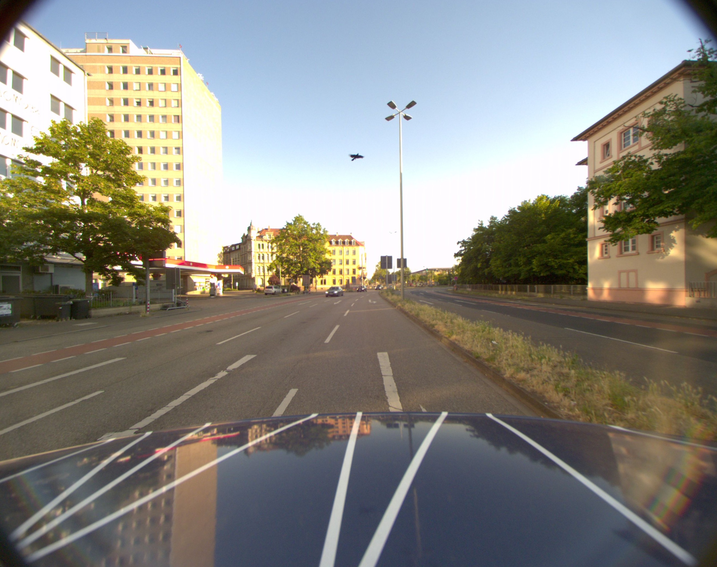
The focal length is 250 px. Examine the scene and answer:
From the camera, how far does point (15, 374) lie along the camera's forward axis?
536 cm

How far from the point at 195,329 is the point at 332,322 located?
5.63m

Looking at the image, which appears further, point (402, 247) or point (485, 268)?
point (485, 268)

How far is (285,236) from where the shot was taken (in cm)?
5652

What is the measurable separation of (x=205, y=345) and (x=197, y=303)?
21.0 m

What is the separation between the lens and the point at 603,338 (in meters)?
7.38

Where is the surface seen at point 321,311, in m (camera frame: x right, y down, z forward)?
(-2.44, 1.61, 16.15)

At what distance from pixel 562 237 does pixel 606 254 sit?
6262 millimetres

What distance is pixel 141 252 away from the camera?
14030 millimetres

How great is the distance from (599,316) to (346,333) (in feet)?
42.2

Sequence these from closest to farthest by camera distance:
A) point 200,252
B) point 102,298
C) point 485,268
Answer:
point 102,298
point 485,268
point 200,252

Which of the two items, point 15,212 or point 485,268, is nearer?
point 15,212

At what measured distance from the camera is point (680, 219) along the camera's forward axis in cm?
1372

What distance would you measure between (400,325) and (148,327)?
11.8m

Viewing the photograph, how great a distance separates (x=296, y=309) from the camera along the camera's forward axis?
18.0 m

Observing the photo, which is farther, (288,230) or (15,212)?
(288,230)

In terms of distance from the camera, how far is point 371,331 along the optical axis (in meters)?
8.92

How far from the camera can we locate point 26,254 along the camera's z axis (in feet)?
42.4

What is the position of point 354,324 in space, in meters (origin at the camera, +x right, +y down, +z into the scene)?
(-0.22, 1.59, 10.45)

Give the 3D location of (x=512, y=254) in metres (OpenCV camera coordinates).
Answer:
(18.44, -3.79, 30.48)

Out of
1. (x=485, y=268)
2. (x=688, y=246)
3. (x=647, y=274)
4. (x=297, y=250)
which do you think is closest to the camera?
(x=688, y=246)

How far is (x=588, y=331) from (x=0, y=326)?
73.4 ft

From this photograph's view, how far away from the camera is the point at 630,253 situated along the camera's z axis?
54.1ft
